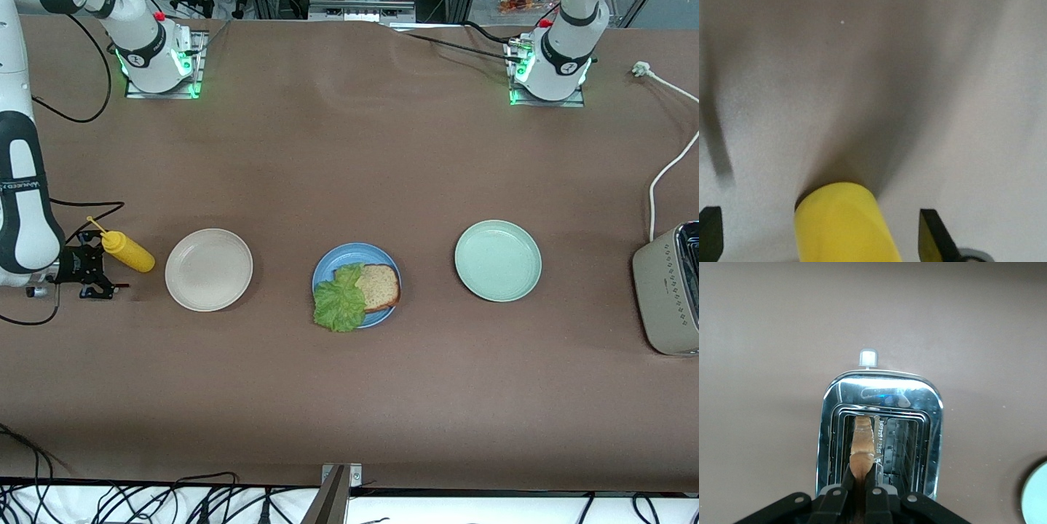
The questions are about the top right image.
the bottle at (847, 241) left/right of gripper: right
range to the bottle at (847, 241) (centimetres): 14
